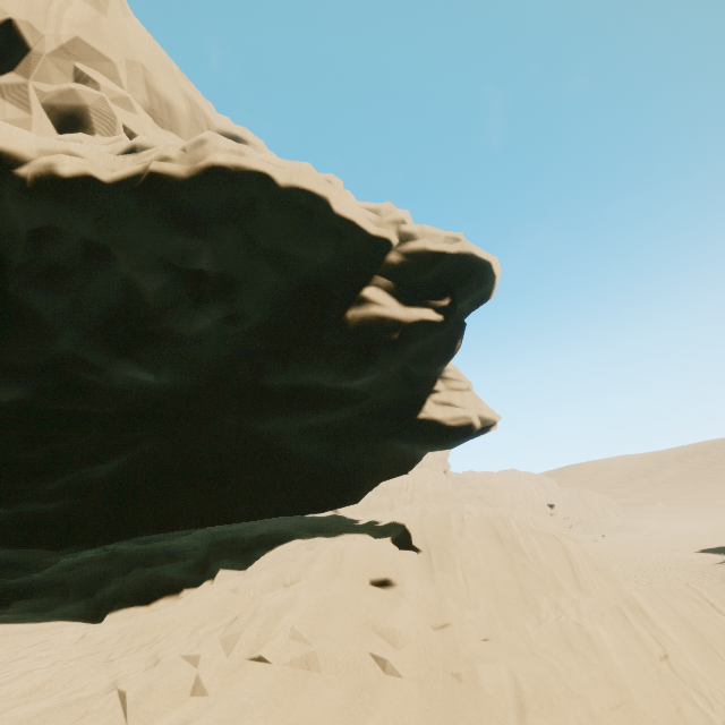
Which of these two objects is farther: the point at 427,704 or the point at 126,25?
the point at 126,25

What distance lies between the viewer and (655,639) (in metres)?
9.82

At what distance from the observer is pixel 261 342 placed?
30.2ft

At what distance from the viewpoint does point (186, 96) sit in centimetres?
2336

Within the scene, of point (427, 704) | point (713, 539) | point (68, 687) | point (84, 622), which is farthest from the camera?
point (713, 539)

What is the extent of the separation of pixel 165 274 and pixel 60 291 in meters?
2.05

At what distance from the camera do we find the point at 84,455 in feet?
28.9

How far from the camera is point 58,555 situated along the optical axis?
9438 mm

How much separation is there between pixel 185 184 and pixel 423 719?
896 centimetres

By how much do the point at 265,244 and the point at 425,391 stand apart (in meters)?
6.18

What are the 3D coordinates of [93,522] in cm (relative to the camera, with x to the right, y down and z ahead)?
(-703, 419, 948)

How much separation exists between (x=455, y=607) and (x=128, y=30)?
30.0 metres

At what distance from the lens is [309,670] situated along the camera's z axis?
4.30m

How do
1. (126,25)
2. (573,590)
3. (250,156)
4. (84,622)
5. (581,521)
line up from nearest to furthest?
(250,156), (84,622), (573,590), (126,25), (581,521)

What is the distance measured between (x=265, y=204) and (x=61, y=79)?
1870 centimetres

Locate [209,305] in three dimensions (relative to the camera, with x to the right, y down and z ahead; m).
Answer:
(-3.54, -1.32, 8.35)

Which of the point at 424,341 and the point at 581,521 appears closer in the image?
the point at 424,341

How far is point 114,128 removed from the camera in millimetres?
18656

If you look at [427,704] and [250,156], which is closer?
[427,704]

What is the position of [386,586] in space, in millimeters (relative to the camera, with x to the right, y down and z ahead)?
(470, 4313, 6988)

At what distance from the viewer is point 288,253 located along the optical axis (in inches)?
326

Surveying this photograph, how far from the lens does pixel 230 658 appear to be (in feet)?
14.0

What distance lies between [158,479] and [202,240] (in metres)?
6.65
